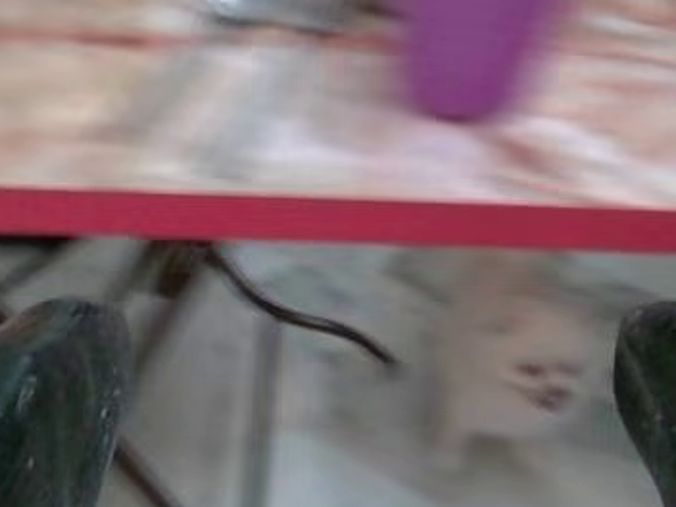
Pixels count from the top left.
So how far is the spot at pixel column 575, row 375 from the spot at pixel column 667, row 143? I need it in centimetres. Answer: About 62.7 centimetres, straight-line.
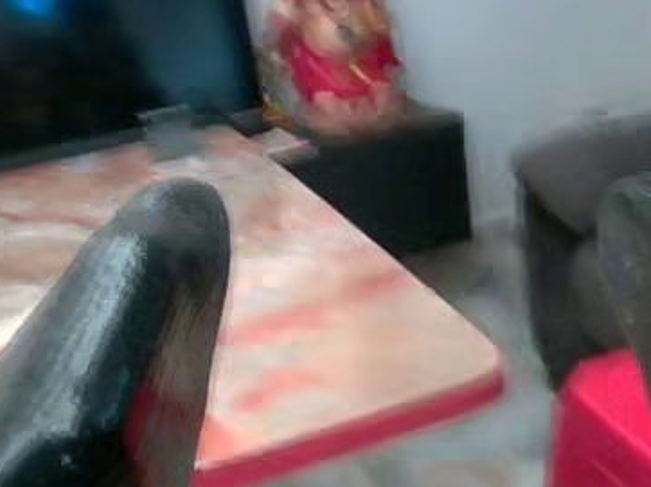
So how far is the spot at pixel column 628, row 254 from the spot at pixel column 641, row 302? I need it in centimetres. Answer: About 0.6 centimetres, straight-line.
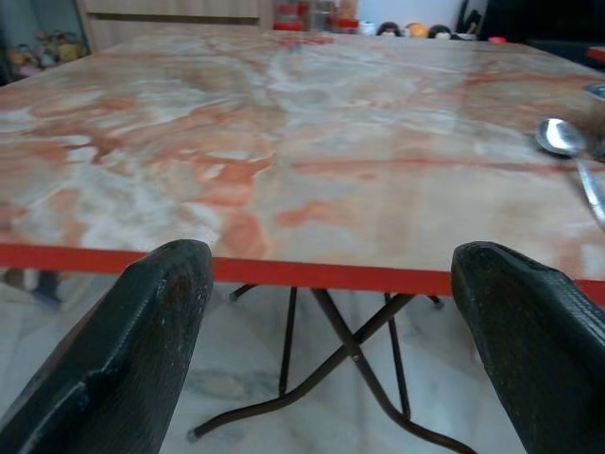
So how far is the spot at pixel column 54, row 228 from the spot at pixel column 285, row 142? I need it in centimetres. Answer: About 19.8 centimetres, straight-line.
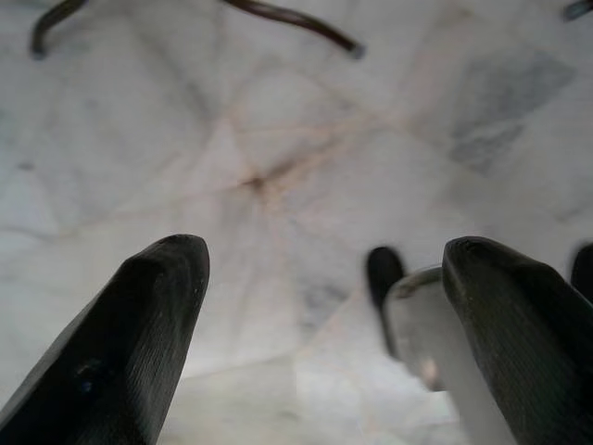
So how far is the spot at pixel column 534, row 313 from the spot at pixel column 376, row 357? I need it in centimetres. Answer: About 63.2 centimetres, straight-line.
